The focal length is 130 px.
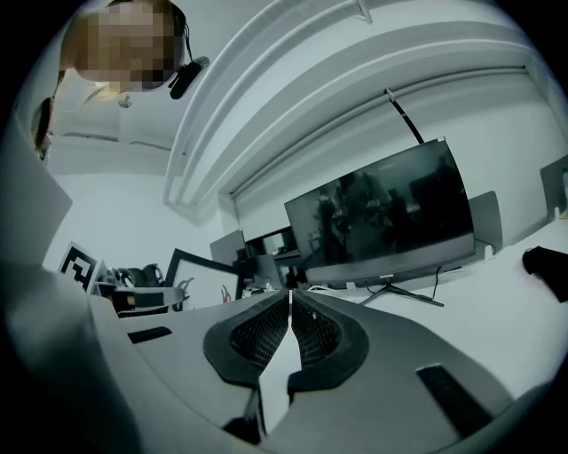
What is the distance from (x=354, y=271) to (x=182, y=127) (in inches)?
53.54

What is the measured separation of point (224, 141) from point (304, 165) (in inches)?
30.68

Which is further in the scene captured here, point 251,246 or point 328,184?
point 251,246

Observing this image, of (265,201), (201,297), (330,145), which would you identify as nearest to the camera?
(201,297)

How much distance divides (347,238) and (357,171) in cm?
22.2

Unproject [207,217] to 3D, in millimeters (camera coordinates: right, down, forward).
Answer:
(-1098, -127, 1635)

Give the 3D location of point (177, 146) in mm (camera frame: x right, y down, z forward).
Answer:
(-931, -671, 820)

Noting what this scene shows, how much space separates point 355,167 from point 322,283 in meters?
0.71

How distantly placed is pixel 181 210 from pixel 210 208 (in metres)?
0.68

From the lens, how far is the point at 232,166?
1.19 m

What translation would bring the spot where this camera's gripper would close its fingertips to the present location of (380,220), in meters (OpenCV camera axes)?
(0.283, -0.073, 0.251)

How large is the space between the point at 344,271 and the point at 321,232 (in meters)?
0.16

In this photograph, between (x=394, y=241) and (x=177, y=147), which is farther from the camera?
(x=177, y=147)

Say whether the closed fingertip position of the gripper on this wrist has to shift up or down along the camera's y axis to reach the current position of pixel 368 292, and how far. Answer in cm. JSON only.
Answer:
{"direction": "down", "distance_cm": 22.2}

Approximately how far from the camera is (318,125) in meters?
0.81

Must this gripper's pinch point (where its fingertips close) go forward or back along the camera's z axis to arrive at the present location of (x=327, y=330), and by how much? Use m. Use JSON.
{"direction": "back", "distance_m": 0.044}

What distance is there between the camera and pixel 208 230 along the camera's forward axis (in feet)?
5.38

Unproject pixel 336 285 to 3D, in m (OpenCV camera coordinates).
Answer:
(0.233, 0.282, 0.599)

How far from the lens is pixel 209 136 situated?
0.87m

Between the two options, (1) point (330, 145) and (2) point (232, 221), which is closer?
(1) point (330, 145)

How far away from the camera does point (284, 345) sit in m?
0.33

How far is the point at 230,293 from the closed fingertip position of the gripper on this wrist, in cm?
19.3

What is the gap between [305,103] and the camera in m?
0.68

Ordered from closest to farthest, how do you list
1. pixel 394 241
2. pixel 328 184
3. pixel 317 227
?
pixel 394 241 → pixel 328 184 → pixel 317 227

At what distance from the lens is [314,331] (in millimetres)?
73

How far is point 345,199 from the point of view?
413 mm

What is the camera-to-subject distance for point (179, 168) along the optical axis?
188.4 cm
